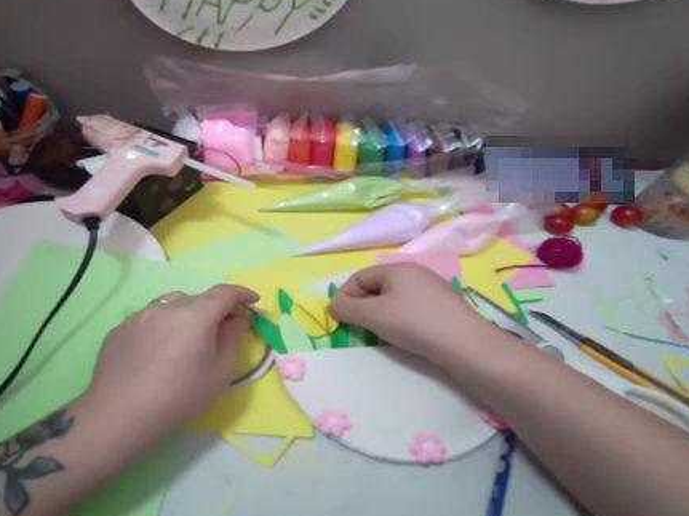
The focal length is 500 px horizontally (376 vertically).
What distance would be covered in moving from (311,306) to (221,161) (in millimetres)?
193

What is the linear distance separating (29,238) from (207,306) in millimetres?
184

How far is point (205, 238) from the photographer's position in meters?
0.419

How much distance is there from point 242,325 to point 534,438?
189 mm

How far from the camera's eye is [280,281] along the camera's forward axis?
15.63 inches

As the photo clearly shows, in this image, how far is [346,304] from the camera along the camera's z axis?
0.358 m

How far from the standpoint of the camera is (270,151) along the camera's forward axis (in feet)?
1.535

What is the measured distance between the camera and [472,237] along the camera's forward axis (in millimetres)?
459

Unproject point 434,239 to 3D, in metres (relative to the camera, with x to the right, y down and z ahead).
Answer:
(0.075, -0.023, 0.444)

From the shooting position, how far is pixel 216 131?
0.442 meters

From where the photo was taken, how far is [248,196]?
0.458 meters

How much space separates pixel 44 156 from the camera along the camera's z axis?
1.266 ft

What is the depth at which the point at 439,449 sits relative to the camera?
1.126 ft

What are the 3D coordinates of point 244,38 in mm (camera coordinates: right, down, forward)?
(-77, -229, 360)

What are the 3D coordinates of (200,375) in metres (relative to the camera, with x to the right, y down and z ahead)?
(-0.081, 0.085, 0.289)

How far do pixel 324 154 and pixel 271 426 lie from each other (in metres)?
0.307

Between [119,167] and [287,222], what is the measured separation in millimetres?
159

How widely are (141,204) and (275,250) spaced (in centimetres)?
12.2

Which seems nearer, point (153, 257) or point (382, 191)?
point (153, 257)
